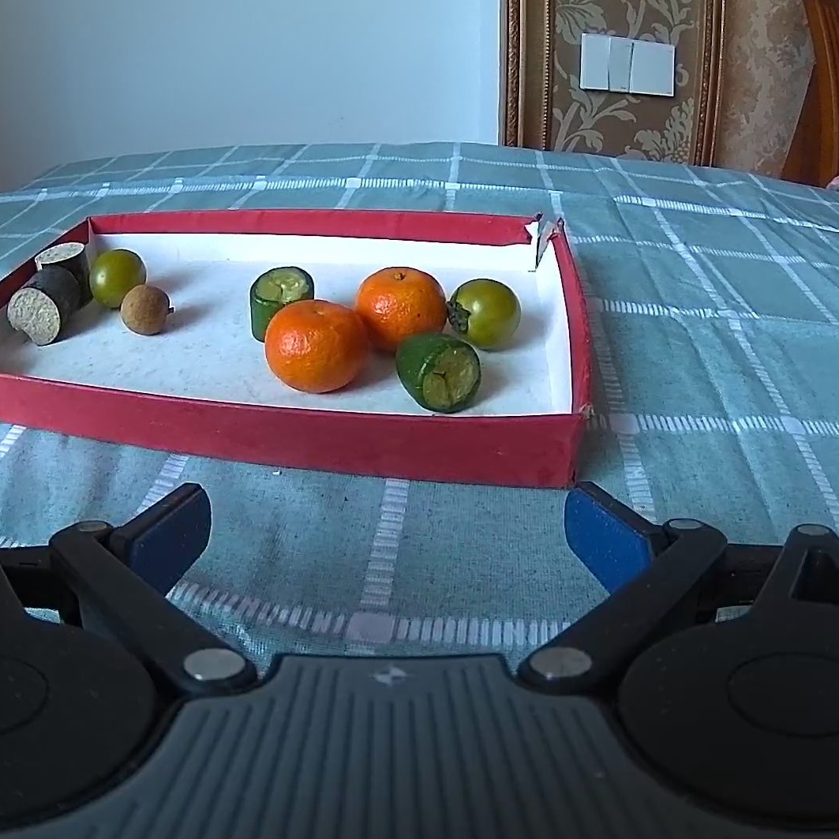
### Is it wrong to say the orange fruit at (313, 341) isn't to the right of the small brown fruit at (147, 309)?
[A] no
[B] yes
B

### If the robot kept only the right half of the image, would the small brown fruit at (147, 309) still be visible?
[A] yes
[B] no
B

